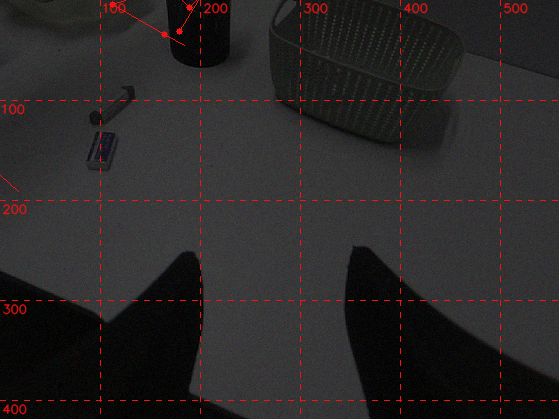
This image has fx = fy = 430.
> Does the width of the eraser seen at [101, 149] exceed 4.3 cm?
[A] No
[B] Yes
[A] No
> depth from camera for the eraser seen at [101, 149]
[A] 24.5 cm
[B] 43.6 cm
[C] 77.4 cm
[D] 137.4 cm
[B] 43.6 cm
